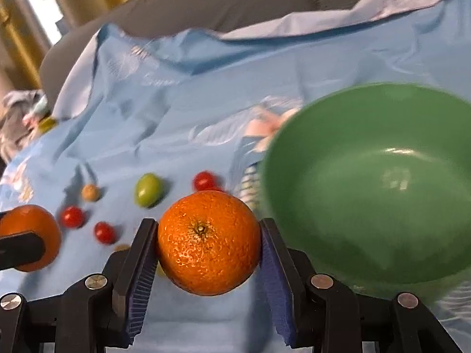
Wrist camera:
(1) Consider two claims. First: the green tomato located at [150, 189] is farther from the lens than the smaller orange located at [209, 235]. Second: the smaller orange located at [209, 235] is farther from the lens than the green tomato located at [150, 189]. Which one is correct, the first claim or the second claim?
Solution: the first claim
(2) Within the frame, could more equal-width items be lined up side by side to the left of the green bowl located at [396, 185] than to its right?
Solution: yes
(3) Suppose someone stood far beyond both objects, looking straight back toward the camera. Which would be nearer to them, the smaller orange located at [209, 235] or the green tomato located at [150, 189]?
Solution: the green tomato
